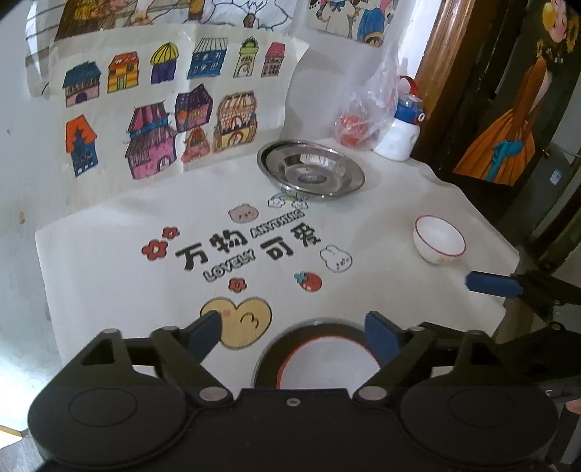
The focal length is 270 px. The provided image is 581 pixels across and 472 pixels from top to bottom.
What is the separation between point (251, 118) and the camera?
41.1 cm

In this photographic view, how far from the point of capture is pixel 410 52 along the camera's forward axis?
495 mm

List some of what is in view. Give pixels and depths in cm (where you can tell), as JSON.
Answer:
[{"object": "white printed tablecloth", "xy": [108, 261], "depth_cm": 25.8}, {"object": "dark metal plate", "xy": [264, 356], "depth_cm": 18.9}, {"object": "red-rimmed white bowl", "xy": [326, 359]}]

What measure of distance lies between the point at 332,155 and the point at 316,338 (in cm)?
35.6

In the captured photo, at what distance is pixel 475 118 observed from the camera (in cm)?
66.7

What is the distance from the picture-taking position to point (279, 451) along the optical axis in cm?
4.2

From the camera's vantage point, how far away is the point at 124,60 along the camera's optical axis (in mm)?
209

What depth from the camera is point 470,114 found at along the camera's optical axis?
2.129 feet

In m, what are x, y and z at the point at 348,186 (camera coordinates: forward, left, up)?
(0.407, -0.085, 0.100)

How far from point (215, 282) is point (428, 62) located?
659 millimetres

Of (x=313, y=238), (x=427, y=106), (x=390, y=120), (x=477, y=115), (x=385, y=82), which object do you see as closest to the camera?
(x=313, y=238)

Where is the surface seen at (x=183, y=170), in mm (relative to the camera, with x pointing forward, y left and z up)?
(387, 170, 125)

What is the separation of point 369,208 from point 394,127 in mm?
232

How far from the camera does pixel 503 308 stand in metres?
0.32

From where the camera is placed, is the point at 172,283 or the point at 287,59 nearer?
the point at 172,283

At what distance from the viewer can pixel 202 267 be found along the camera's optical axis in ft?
0.94

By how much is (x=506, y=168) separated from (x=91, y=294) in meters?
1.44

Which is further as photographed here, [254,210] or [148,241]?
[254,210]
